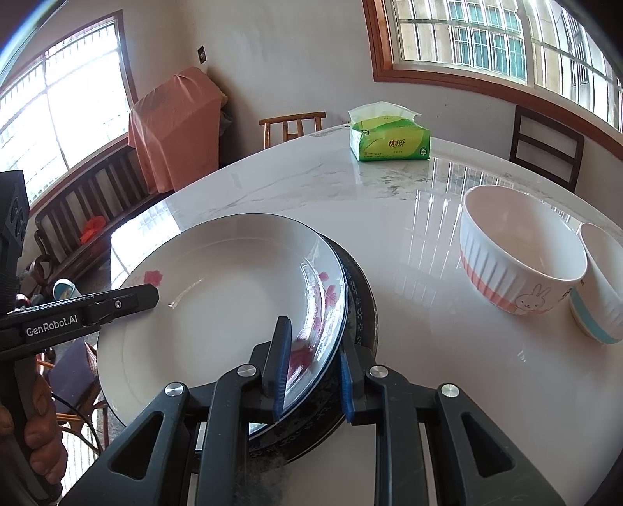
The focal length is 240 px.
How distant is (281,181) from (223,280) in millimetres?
229

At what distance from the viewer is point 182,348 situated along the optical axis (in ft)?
0.465

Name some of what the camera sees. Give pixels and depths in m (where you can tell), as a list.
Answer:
- dark blue-patterned plate [362,304]: 0.135 m
- green tissue pack [389,140]: 0.338 m
- blue-banded bowl [600,288]

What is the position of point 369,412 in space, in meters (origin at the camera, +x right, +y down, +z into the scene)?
(0.018, 0.046, 0.063)

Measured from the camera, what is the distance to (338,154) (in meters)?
0.420

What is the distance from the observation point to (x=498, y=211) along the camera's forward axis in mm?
156

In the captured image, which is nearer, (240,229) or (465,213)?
(465,213)

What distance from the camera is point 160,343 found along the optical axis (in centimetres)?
14.3

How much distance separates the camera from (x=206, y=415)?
61 millimetres

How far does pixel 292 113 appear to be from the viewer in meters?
1.394

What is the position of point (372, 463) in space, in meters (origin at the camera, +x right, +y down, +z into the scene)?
(0.033, 0.104, 0.090)

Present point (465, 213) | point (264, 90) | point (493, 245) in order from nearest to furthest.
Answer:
point (493, 245) → point (465, 213) → point (264, 90)

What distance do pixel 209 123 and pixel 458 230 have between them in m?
2.087

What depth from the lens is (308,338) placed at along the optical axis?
0.125 meters

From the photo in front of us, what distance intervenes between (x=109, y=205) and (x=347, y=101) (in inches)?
95.10

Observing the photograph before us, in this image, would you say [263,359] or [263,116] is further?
[263,116]

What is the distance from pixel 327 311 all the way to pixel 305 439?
6.6cm

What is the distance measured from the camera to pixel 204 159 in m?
1.784
